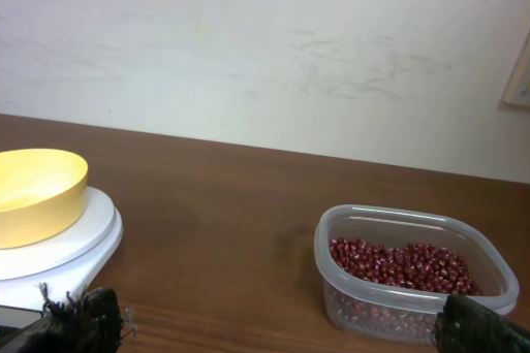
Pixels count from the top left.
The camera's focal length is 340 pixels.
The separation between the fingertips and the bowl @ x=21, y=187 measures 37.1 cm.
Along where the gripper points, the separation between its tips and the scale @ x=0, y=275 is 13.9 cm.
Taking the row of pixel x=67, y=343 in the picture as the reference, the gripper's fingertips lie above it.
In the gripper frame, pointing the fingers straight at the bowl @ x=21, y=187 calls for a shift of 27.4 cm to the left and 7.4 cm down.
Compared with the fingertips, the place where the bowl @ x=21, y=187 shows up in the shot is higher.
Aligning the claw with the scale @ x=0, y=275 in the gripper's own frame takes 22.8 cm to the left and 10.6 cm down.
